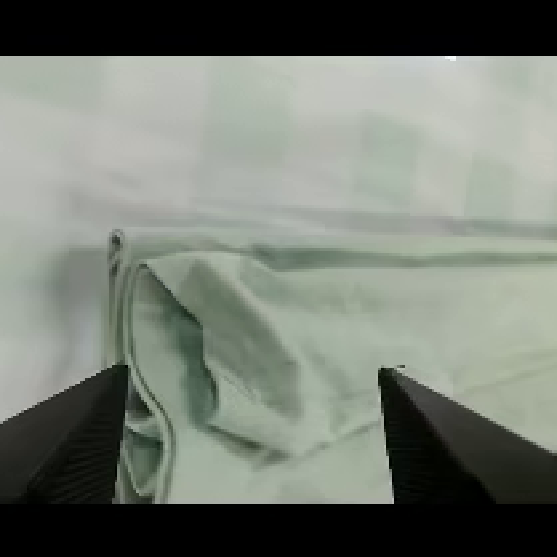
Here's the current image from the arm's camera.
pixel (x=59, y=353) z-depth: 8.5 in
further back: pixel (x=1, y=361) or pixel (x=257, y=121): Pixel (x=257, y=121)
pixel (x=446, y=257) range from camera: 12.8 in
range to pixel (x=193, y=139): 9.4 in
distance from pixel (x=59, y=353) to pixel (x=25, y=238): 1.6 in
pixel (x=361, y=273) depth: 11.4 in
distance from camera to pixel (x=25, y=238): 8.1 in
